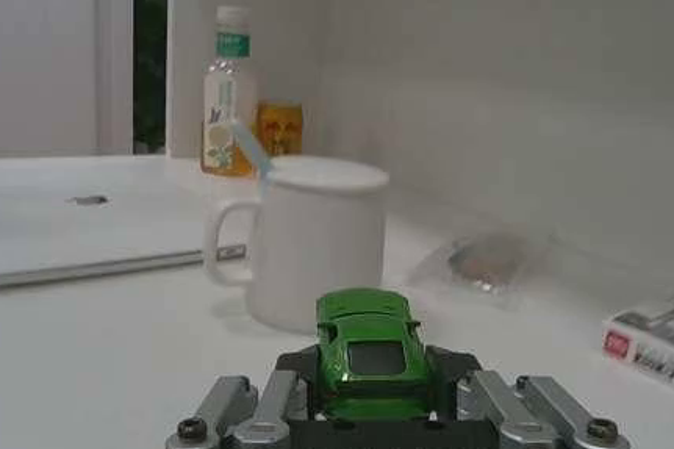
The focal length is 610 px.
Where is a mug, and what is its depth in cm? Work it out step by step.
Pixel: (310, 238)
Opposite edges: (213, 213), (381, 263)
Span in pixels = sqrt((381 - 213)^2 + (263 - 213)^2) = 175 px
Actual span ≈ 11.0 cm
Distance = focal length * actual span / span in pixels = 610 * 11.0 / 175 = 38.3 cm
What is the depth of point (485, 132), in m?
0.69
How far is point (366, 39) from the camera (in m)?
0.85
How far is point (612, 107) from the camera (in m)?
0.56
